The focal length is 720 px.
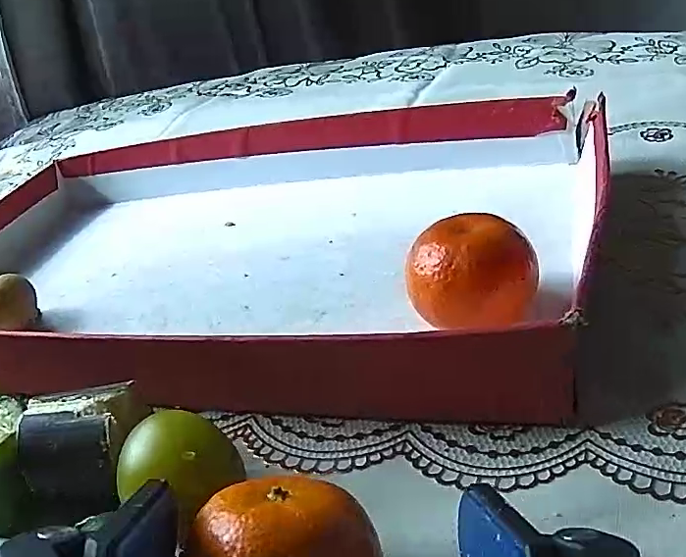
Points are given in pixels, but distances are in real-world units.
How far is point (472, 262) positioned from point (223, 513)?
0.126 metres

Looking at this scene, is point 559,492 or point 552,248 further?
point 552,248

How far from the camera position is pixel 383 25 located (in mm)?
1206

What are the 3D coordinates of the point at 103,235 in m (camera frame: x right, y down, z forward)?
(-0.132, -0.024, 0.391)

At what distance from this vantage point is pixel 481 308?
0.224 metres

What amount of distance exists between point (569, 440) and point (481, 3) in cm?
122.3

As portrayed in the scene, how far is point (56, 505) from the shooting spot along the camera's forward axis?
203mm

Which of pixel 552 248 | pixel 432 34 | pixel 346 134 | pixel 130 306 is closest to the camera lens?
pixel 552 248

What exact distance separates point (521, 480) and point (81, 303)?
0.223 meters

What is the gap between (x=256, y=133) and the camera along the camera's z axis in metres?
0.392

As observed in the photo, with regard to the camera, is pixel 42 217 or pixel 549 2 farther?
pixel 549 2

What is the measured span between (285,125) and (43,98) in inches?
21.69

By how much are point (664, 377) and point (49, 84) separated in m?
0.796

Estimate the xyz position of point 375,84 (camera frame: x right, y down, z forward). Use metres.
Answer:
(0.025, -0.147, 0.544)

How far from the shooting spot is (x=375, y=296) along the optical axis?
0.922ft

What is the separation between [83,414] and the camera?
0.656 feet

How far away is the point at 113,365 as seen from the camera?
0.756 ft

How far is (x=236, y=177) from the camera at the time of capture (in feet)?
1.314

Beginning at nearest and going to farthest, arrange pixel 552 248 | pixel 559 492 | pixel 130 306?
pixel 559 492 < pixel 552 248 < pixel 130 306

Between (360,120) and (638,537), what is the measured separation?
26.3 cm

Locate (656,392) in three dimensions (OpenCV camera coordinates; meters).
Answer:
(0.092, 0.032, 0.200)

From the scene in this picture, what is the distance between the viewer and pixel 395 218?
0.332 m

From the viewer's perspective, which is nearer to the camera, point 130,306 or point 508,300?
point 508,300
